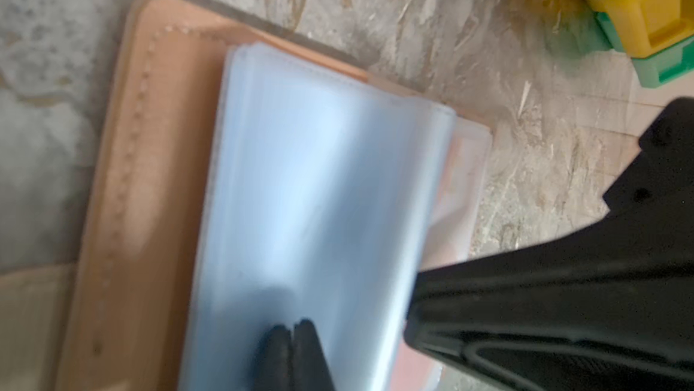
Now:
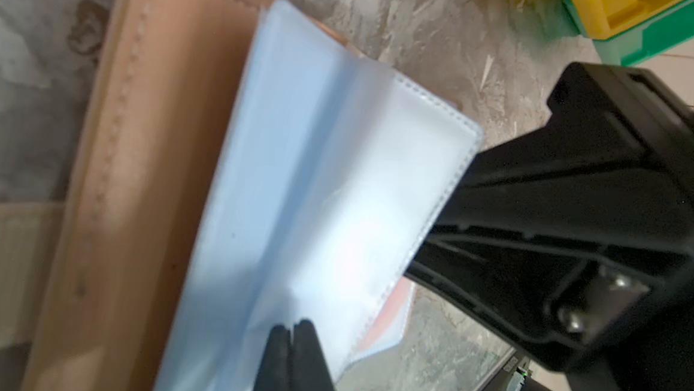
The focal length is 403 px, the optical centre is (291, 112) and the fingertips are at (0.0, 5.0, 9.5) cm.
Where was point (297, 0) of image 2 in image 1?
[344, 49]
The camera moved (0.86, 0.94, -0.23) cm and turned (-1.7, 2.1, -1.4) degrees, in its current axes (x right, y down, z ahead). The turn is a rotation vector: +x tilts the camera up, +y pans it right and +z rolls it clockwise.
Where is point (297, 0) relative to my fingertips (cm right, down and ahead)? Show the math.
Match in image 1: (344, 49)
Lens distortion: small
Corrected for the turn = (344, 49) rotated by (1.7, -2.1, 1.4) degrees = (331, 38)
Parallax in y = 38 - 0 = 38 px
Pixels from centre = 38 - 112 = -74 px
Depth = (focal length * move down - pixels from centre * move ahead) / parallax = (403 * 0.94 - (-74) * (-0.23)) / 38 = (378.82 - 17.02) / 38 = 361.8 / 38 = 9.5 cm
Right of the camera ≈ 0.1 cm
Down from the camera ≈ -2.5 cm
From the fingertips = (right, down, depth) - fingertips = (0.1, -2.5, 9.5) - (0.0, 5.0, 9.5) = (0.1, -7.5, 0.0) cm
Between the fingers? no
